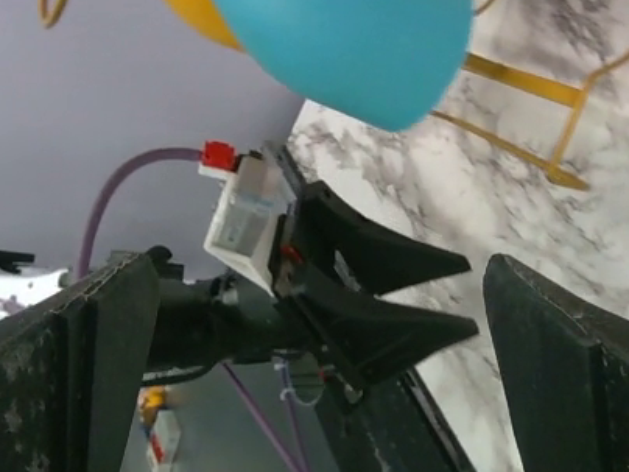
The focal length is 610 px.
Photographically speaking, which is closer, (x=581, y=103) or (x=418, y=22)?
(x=418, y=22)

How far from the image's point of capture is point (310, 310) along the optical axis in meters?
0.346

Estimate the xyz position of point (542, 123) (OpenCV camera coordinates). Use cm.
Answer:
(16.9, -8.3, 44.0)

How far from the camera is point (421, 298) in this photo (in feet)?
1.769

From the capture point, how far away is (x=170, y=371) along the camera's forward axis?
40.0cm

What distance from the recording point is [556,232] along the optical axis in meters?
0.422

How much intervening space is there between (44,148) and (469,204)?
0.515 meters

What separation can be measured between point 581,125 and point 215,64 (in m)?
0.471

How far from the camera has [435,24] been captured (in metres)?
0.249

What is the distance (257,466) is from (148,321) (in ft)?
2.196

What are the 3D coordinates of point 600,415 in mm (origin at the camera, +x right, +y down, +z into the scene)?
(39, 24, 82)

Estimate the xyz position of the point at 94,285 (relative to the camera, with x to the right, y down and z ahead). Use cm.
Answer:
(-4.3, 1.0, 12.2)

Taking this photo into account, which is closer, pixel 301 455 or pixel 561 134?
pixel 561 134

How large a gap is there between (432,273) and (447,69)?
0.647 feet

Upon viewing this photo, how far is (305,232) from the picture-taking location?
39.2 cm

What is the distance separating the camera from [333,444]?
2.051ft

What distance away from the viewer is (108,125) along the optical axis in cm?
74.3

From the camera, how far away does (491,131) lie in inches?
19.02

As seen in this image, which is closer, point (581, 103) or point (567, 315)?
point (567, 315)

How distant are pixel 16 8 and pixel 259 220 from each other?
46.2 cm

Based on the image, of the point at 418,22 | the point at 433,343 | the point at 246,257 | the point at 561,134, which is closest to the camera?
the point at 418,22

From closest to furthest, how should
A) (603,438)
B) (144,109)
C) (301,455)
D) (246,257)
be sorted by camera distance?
(603,438) < (246,257) < (301,455) < (144,109)

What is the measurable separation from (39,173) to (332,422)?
1.504 ft
